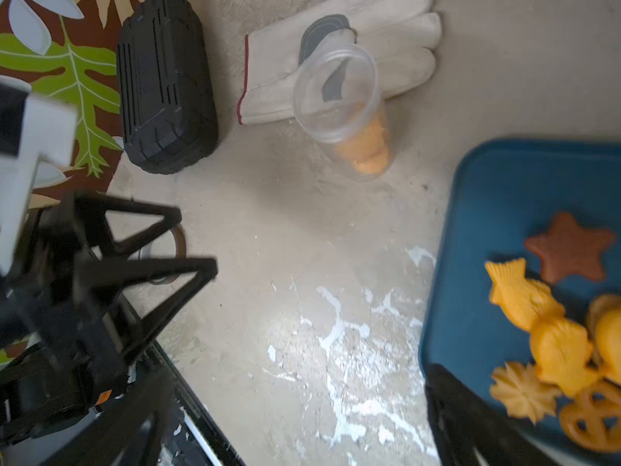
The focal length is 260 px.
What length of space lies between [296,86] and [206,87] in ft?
0.799

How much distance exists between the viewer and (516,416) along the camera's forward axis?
0.726 feet

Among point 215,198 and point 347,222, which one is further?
point 215,198

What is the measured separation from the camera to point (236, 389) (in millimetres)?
333

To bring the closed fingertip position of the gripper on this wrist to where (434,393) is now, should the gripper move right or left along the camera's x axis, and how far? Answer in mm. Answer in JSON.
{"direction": "right", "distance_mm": 47}

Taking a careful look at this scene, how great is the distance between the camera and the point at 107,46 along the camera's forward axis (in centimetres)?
43.3

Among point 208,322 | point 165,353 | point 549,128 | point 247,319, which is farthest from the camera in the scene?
point 165,353

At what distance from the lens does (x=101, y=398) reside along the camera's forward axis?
35.8 centimetres

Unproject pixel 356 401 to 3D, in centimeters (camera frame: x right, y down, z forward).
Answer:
(4.6, 16.3, 27.5)

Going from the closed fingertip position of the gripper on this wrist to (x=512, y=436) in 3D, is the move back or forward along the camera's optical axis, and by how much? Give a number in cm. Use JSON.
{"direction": "back", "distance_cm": 2.9}

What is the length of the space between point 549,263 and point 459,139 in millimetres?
124

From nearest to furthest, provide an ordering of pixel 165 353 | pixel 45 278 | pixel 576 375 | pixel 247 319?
1. pixel 45 278
2. pixel 576 375
3. pixel 247 319
4. pixel 165 353

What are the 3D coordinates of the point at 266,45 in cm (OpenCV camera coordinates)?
(-6.2, -24.3, 35.9)

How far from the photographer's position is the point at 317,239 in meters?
0.310

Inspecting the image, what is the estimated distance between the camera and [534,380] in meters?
0.215

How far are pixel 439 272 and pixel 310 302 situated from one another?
0.456ft

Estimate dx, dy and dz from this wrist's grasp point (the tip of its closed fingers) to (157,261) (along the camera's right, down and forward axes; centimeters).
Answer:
(-8.9, -3.4, 5.9)

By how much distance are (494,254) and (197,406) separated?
1.307ft

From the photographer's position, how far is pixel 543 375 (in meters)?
0.205

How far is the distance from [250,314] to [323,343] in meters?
0.103

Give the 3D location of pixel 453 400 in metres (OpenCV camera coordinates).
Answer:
(0.042, 0.046, 0.080)

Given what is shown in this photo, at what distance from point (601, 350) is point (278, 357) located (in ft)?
0.904

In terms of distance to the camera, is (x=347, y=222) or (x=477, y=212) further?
(x=347, y=222)

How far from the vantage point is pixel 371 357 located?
0.900 feet

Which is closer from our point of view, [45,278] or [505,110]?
[45,278]

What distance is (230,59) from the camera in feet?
1.296

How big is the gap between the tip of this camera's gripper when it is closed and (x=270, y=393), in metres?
0.259
